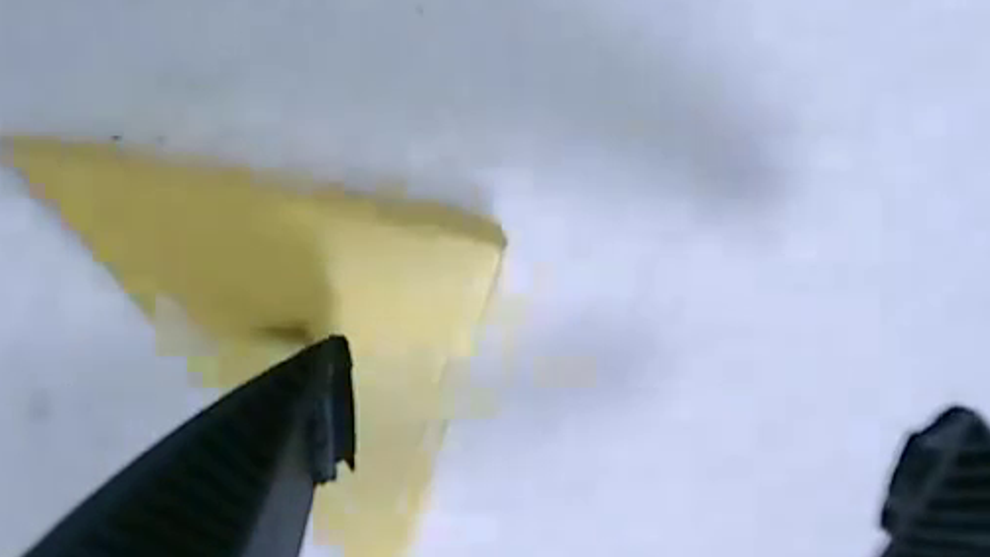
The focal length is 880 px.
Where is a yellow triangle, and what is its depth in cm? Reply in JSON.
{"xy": [260, 250], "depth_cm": 13.9}
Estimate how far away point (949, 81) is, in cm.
13.2
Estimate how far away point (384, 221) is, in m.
0.138
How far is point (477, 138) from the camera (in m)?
0.133
